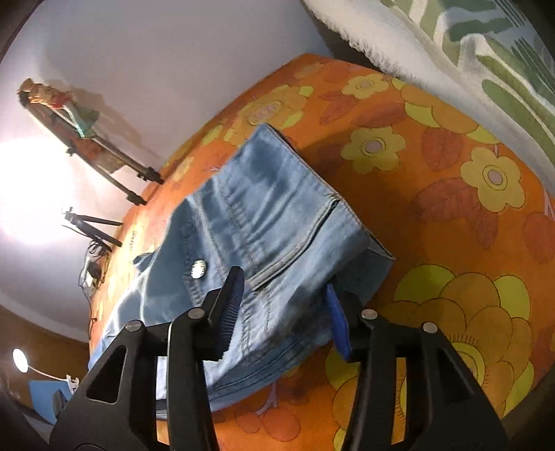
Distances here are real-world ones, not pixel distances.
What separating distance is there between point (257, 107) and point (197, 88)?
0.610 feet

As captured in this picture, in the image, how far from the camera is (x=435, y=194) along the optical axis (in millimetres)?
132

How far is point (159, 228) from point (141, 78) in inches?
13.85

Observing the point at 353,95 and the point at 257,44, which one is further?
the point at 257,44

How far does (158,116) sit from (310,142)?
1.345ft

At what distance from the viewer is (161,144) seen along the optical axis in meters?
0.465

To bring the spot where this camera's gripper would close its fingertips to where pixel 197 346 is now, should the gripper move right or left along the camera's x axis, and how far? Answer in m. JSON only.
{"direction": "left", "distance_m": 0.029}

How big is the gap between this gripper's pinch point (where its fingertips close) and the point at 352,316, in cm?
6.1

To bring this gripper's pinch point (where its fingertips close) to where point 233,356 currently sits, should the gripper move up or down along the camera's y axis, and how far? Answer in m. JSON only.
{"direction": "down", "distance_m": 0.048}

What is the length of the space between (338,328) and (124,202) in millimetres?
693

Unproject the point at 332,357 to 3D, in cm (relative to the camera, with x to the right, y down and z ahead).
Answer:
(3.9, 9.4, 12.6)

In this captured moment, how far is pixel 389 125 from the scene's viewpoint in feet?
0.597

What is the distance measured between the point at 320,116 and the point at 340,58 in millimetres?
359

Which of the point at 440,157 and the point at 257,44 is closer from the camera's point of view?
the point at 440,157

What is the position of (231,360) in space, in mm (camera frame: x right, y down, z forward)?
(-29, 87, 114)

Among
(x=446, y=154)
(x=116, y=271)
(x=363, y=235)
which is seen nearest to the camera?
(x=363, y=235)

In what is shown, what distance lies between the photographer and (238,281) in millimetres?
106

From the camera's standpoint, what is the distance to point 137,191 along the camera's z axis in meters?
0.529

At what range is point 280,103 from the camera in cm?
31.4

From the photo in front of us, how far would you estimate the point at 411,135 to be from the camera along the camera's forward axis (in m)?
0.164

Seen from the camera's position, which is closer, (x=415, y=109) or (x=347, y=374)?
(x=347, y=374)

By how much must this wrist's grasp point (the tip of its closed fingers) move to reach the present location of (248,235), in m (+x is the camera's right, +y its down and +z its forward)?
(-0.023, -0.028, 0.035)

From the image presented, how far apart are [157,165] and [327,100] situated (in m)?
0.470

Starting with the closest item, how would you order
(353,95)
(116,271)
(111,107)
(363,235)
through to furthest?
(363,235) < (353,95) < (111,107) < (116,271)

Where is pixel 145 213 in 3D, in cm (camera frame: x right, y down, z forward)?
(-31.3, -2.6, 43.6)

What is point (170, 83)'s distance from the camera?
363 millimetres

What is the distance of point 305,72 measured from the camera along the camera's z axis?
33.3cm
